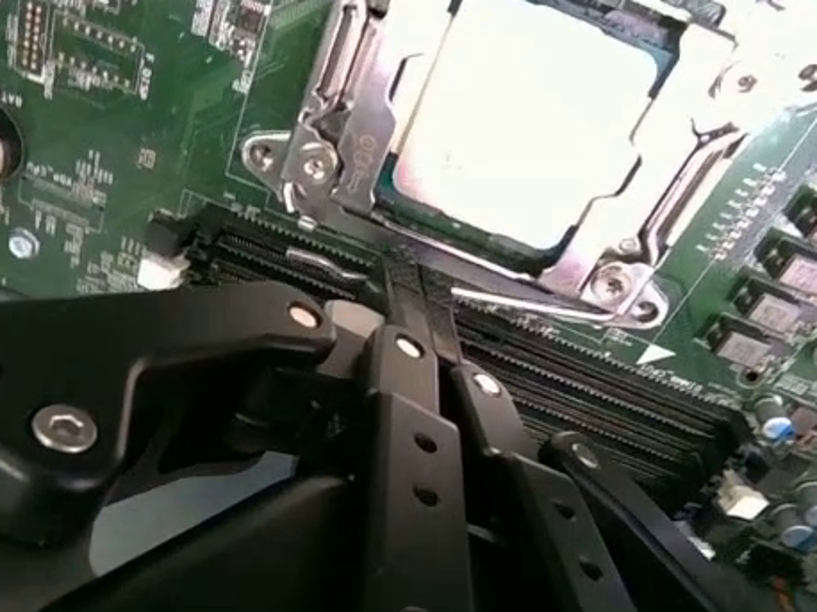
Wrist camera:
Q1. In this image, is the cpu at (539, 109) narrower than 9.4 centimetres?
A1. yes

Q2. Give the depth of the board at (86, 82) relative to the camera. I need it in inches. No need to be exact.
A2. 6 inches

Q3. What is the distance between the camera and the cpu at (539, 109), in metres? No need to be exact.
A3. 0.14 metres

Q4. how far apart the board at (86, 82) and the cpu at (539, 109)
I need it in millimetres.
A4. 97 millimetres

